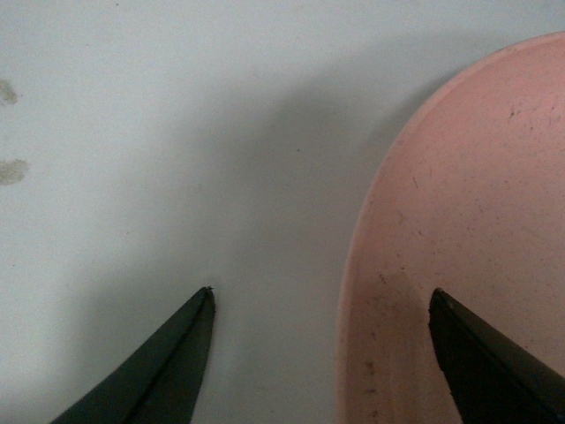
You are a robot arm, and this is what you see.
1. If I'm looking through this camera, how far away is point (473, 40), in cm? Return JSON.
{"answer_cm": 14.3}
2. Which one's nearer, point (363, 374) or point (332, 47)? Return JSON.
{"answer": "point (363, 374)"}
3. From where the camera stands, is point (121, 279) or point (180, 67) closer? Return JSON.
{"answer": "point (121, 279)"}
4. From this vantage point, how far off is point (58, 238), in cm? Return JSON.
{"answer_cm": 10.0}
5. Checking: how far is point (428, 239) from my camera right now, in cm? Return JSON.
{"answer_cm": 11.1}
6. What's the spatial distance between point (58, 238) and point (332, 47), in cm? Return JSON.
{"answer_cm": 11.5}
